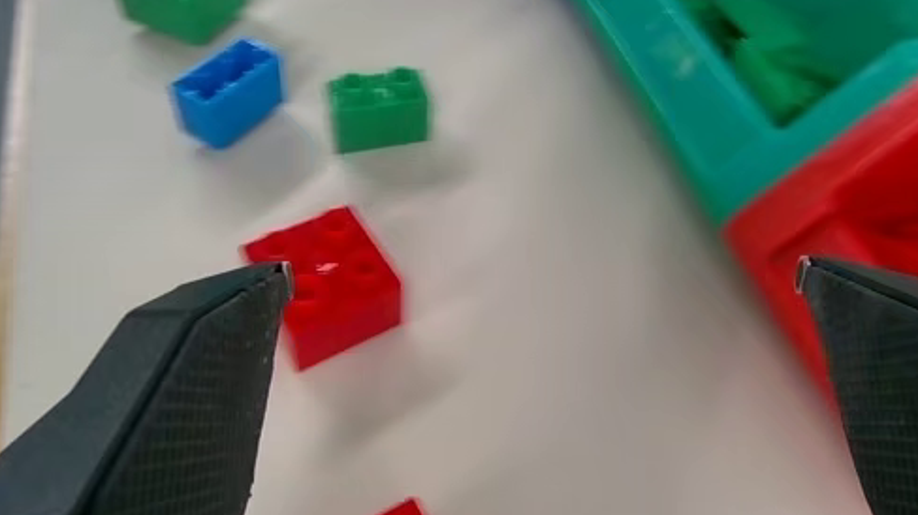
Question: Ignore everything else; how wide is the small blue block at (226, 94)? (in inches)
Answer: approx. 1.0 inches

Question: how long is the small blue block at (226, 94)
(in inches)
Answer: approx. 1.5 inches

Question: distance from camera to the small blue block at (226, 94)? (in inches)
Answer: approx. 9.2 inches

